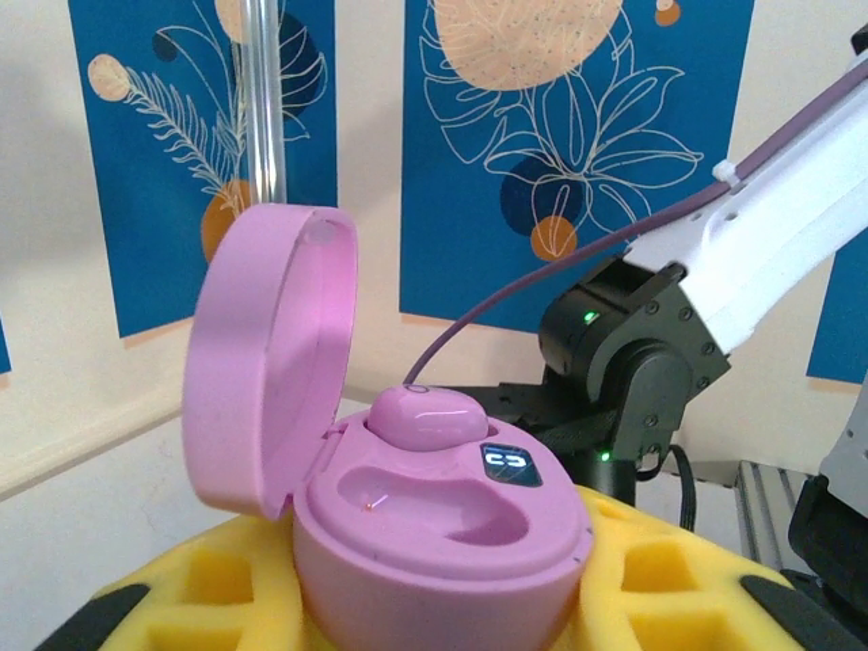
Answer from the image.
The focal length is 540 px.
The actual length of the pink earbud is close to 2 centimeters.
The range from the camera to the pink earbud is 9 centimeters.
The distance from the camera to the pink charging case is 7 centimeters.
